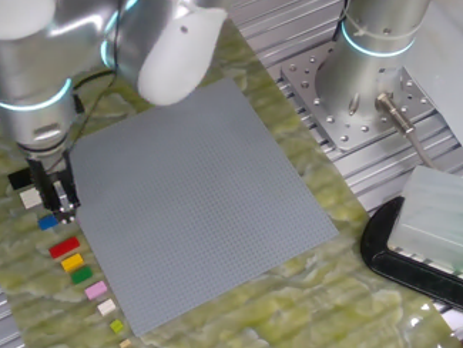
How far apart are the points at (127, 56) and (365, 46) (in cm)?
52.0
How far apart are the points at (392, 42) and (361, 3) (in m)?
0.08
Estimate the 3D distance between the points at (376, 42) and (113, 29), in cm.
52.1
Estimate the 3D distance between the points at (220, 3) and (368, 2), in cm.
42.5
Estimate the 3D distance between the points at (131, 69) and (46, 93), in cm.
10.9
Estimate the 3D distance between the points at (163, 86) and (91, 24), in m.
0.10
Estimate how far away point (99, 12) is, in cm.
68.2
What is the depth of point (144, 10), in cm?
67.4
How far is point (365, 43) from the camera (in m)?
1.07
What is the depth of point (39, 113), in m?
0.76
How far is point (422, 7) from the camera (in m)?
1.01
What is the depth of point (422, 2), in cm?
99.3
